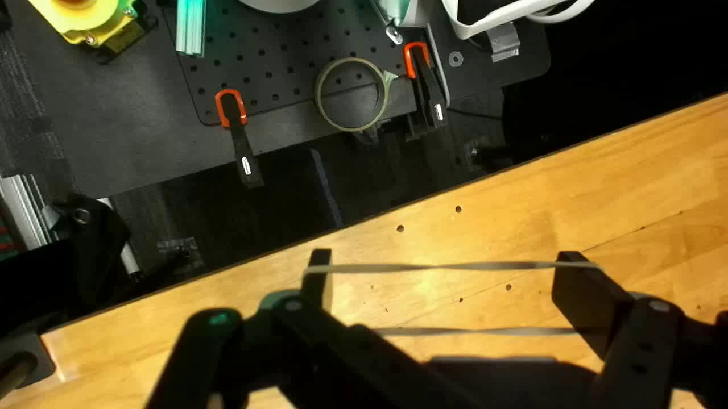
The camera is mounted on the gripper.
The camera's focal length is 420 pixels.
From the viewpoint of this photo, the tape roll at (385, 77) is 511 mm away.
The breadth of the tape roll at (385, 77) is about 90 mm.
